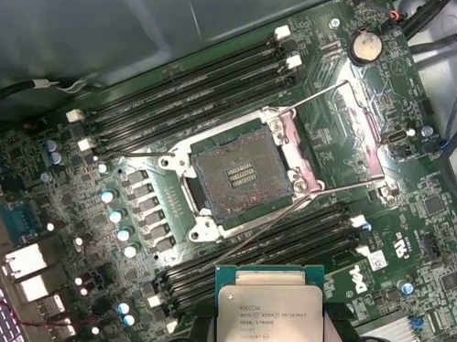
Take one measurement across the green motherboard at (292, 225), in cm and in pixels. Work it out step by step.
Real span ≈ 30.2 cm
Edges: (36, 307), (441, 178)
Apparent span = sqrt((441 - 36)^2 + (307 - 178)^2) = 425 px
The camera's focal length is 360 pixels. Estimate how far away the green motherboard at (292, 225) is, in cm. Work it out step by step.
Distance = focal length * real span / apparent span = 360 * 30.2 / 425 = 25.6 cm
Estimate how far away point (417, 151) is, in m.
0.264
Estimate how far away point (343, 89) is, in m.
0.259
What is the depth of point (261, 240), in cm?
26.1
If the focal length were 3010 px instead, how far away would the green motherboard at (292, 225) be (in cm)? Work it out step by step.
Distance = focal length * real span / apparent span = 3010 * 30.2 / 425 = 213.9 cm
